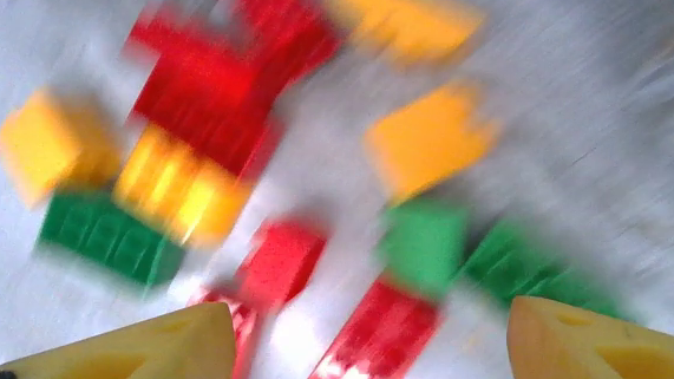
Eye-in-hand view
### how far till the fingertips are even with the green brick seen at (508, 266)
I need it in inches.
2.9 in

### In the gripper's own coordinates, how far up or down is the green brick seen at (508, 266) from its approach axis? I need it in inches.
Down 1.8 in

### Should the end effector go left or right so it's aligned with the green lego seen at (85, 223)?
Left

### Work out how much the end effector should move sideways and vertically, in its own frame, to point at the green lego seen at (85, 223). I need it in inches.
Left 5.2 in, then down 2.1 in

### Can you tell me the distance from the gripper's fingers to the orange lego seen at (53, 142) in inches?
7.5 in

